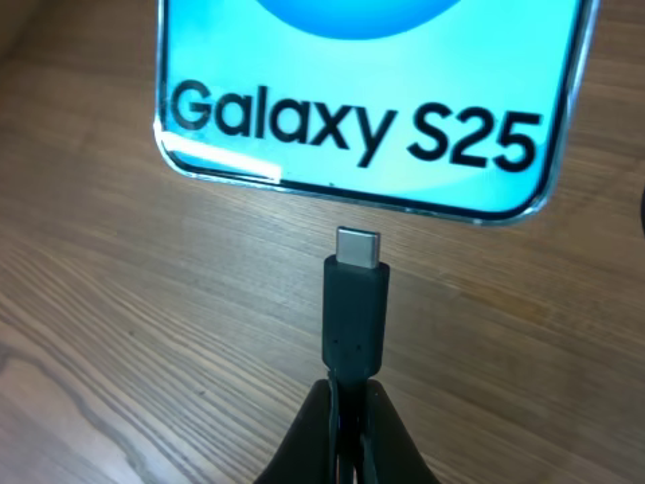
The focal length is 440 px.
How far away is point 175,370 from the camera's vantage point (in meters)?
0.412

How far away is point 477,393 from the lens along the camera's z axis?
0.320 meters

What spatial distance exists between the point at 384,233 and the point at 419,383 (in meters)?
0.131

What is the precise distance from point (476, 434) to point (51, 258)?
48.1 centimetres

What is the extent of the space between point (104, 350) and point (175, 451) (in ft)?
0.429

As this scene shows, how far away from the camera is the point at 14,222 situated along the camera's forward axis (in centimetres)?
55.4

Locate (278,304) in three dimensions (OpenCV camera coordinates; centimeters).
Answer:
(-3.9, 5.7, 40.0)

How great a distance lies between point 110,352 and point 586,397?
42.1 cm

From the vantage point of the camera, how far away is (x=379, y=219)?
394 mm

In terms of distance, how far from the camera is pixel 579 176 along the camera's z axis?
1.141 feet

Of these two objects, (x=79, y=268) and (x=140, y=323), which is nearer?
(x=140, y=323)

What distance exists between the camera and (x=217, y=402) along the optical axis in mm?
388

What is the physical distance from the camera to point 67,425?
0.431m

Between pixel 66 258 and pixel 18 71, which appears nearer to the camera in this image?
pixel 66 258

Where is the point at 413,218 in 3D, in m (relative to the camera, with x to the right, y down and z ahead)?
(0.081, -0.021, 0.384)

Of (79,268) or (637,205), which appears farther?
(79,268)

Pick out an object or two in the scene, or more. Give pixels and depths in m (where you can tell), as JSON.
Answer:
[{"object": "phone", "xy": [367, 94]}, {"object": "charger", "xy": [356, 316], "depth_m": 0.089}]

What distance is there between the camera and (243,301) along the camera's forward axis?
0.412 meters
